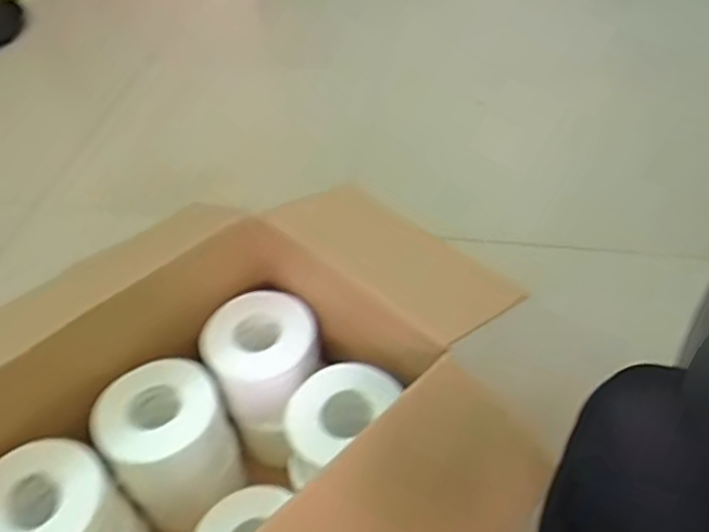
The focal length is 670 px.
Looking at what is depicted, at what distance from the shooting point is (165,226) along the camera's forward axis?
91.9 centimetres

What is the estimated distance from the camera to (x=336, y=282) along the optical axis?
736mm

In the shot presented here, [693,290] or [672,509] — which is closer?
[672,509]

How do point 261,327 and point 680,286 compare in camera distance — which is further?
point 680,286

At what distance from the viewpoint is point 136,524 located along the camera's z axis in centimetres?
77.3

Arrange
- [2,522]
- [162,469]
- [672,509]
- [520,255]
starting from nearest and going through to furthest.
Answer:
[672,509], [2,522], [162,469], [520,255]

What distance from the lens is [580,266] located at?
1.127 metres

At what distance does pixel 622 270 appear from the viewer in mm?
1126

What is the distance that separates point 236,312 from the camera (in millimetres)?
808

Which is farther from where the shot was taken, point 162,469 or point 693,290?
point 693,290

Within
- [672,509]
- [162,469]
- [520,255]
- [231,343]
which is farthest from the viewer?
[520,255]

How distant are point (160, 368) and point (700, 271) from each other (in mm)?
861

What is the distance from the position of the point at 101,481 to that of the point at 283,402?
0.210 meters

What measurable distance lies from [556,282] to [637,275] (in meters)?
0.135

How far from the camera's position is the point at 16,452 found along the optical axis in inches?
26.66

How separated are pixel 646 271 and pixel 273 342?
682 mm

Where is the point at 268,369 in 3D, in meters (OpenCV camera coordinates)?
(-0.098, 0.118, 0.765)

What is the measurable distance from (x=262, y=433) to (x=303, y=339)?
0.142m

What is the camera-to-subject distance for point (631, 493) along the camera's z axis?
46.5 centimetres

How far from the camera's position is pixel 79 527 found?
2.123 feet

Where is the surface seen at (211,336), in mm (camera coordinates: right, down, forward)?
(-167, 82, 785)

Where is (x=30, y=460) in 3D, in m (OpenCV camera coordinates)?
(-0.325, 0.196, 0.676)

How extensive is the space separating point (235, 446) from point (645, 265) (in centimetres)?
73.2
